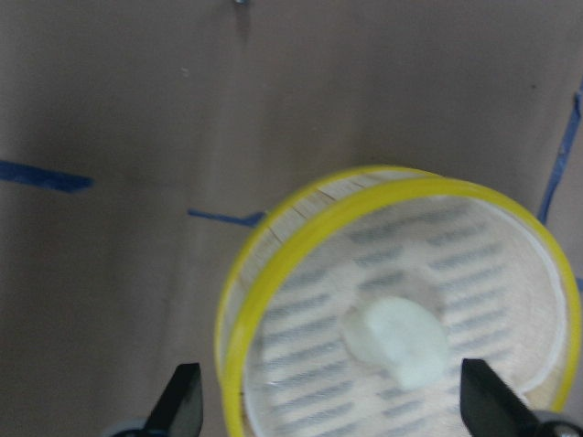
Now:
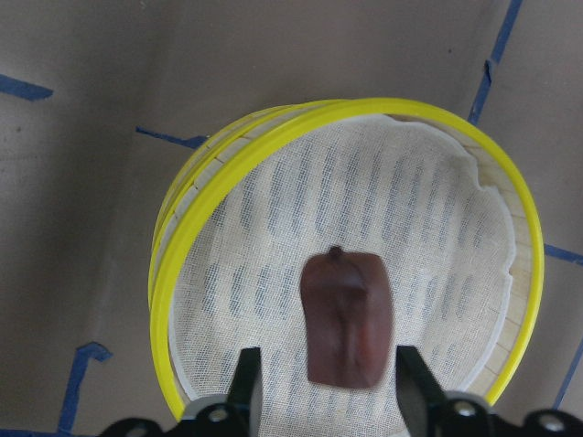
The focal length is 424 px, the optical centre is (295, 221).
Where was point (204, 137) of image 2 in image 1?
[263, 213]
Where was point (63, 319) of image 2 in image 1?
hidden
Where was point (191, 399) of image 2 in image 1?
out of view
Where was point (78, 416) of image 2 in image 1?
out of view
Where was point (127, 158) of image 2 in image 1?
[180, 246]
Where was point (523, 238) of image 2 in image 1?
out of view
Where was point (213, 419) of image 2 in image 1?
on the gripper
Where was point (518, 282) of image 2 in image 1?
out of view
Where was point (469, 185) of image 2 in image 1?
out of view
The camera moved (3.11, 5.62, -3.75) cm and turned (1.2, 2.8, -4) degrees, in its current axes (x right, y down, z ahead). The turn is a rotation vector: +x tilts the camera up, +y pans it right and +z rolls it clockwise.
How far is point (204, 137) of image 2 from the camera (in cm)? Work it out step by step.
Same point in image 1: (263, 213)
Lens distortion: small
Without the rotation = (263, 213) rotated by (-1.2, -2.8, 4) degrees = (242, 219)
Disparity in y = 219 - 137 = 82 px
Pixels from centre = 219 - 221 = -2 px
Depth = (focal length * move down - pixels from centre * move ahead) / disparity = (424 * 5.62 - (-2) * (-3.75)) / 82 = (2382.88 - 7.5) / 82 = 2375.38 / 82 = 29.0 cm
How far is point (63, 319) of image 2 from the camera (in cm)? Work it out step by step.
Same point in image 1: hidden, so can't triangulate
Depth: about 29.2 cm
